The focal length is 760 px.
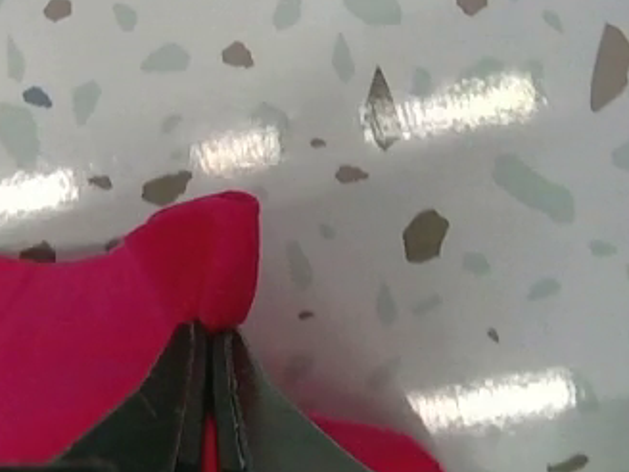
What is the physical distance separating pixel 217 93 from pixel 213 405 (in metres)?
0.175

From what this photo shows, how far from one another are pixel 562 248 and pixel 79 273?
165 millimetres

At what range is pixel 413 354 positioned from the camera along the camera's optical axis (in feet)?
0.889

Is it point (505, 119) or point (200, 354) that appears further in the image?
point (505, 119)

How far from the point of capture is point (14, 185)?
0.264 m

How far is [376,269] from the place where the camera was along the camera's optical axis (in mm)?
267

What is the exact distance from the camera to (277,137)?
262 mm

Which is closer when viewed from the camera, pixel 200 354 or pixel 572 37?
pixel 200 354

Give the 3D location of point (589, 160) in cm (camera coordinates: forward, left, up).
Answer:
(26.3, -9.0, 2.5)

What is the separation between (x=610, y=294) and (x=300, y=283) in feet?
0.344

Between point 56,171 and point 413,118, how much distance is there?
4.97 inches

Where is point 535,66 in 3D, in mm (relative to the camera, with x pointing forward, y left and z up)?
(259, -72, 56)

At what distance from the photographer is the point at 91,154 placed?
26.2 cm

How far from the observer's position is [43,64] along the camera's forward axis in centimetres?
25.9

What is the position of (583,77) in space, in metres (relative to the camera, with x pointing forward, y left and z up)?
(0.260, -0.087, 0.052)

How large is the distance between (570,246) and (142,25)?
16.4cm

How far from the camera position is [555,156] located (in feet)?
0.863

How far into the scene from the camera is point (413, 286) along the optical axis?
0.268 metres

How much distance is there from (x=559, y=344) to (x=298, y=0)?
0.147m

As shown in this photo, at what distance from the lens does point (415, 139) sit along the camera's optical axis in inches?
10.32

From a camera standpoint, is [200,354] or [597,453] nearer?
[200,354]
